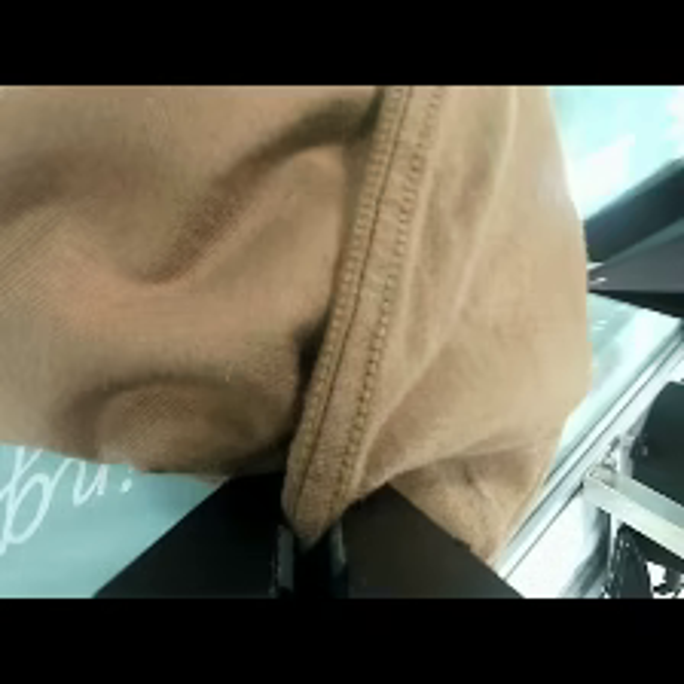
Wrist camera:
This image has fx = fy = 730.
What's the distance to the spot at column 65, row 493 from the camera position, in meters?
Its depth is about 0.206 m.
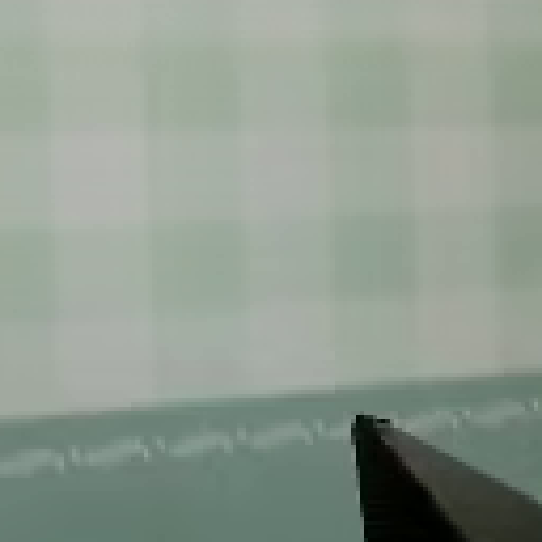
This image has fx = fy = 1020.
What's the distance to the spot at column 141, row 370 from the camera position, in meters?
Its depth is about 0.403 m.
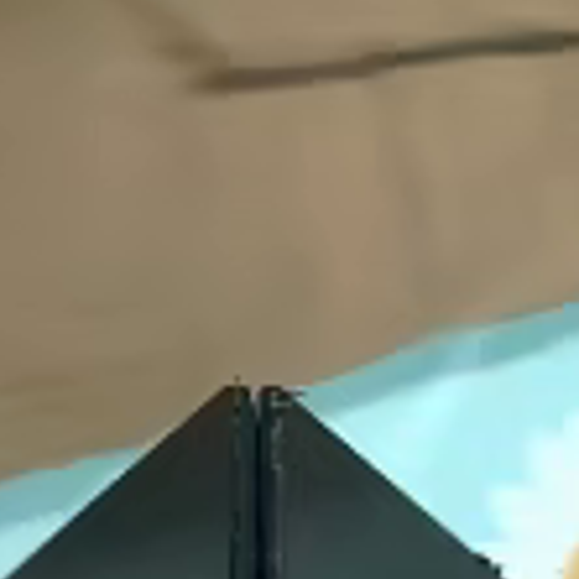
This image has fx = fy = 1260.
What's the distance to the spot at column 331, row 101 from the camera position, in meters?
Its depth is about 0.344 m.
